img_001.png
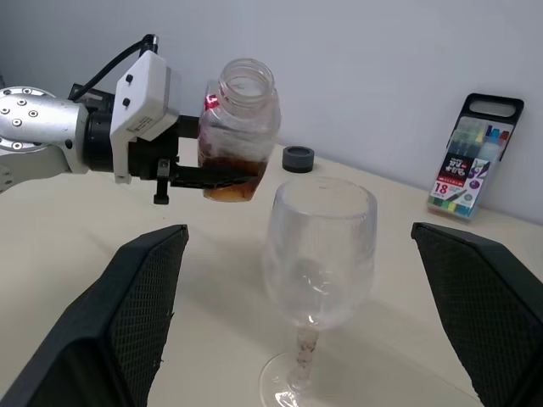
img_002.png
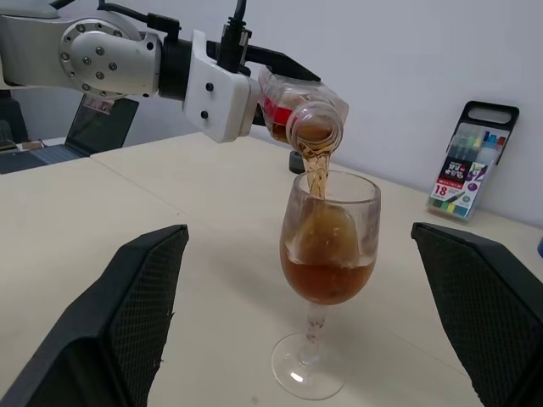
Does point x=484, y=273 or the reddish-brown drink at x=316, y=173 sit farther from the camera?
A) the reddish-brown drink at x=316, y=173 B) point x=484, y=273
A

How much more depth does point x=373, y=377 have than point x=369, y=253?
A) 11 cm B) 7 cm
B

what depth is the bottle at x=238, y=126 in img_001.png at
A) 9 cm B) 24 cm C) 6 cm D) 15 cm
B

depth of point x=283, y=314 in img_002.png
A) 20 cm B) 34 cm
B

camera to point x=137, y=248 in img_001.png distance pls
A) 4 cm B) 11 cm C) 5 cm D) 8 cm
D

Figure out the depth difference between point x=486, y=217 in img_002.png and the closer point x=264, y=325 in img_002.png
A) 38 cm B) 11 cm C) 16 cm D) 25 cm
D

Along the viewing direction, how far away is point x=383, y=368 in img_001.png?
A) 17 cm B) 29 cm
B

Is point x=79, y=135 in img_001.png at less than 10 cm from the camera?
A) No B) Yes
A

